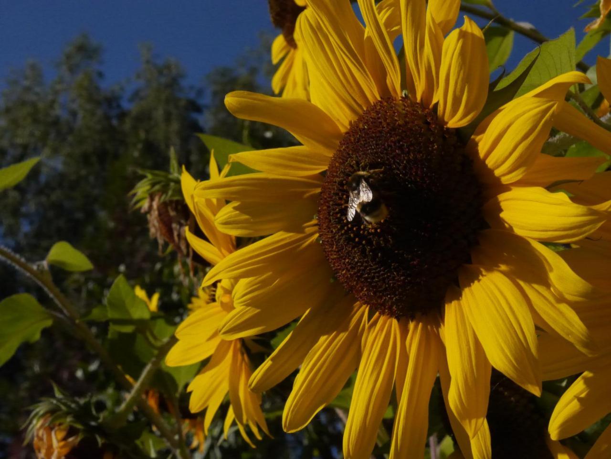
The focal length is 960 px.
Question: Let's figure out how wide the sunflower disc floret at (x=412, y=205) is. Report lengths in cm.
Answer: 4.4 cm.

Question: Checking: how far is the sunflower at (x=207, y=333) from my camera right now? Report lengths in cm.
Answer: 34.1 cm.

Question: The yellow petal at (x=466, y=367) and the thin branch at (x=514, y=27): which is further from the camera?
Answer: The thin branch.

